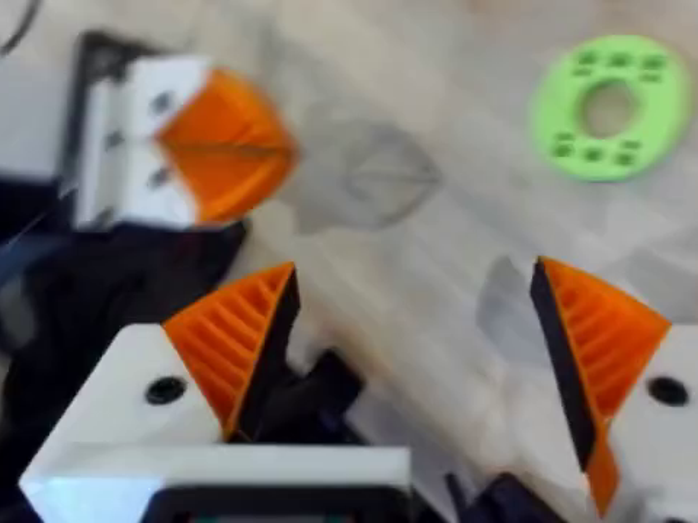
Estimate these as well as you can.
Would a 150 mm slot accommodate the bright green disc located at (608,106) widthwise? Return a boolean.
true
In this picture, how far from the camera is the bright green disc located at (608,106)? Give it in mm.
about 340 mm
